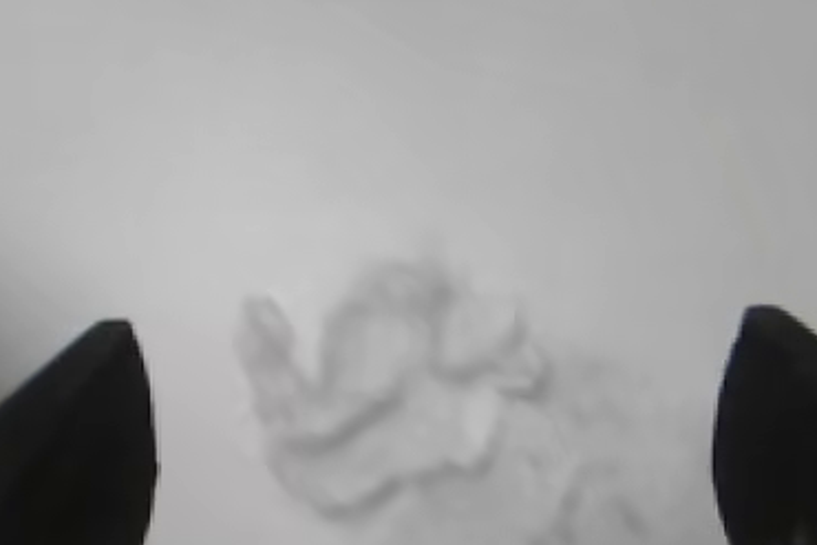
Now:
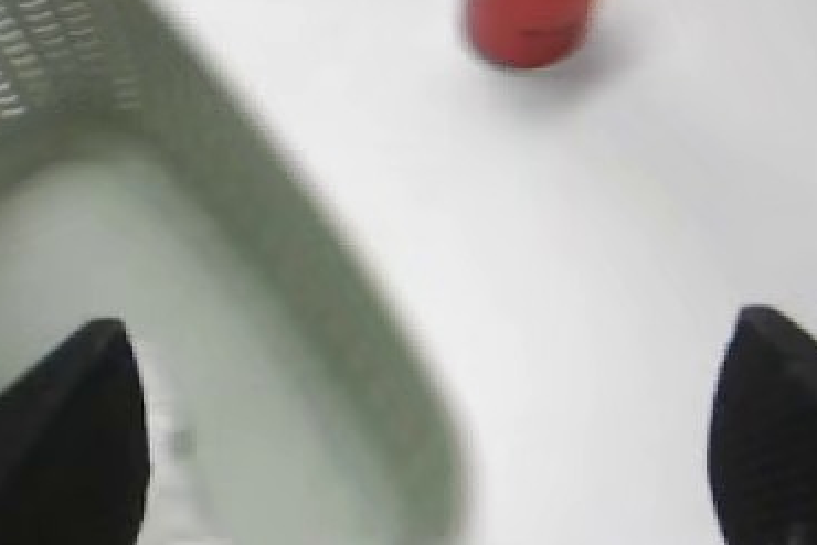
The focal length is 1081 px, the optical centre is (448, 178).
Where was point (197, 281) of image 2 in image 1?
out of view
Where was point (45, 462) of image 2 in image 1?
on the gripper
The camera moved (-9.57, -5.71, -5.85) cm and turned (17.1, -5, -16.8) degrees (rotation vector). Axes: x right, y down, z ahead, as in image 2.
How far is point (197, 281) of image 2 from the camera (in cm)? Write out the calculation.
Same point in image 1: out of view, so can't triangulate
Estimated depth ~ 38.0 cm
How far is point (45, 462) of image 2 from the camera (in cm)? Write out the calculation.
Same point in image 1: it moves with the camera, so can't triangulate
Estimated depth ~ 9.2 cm
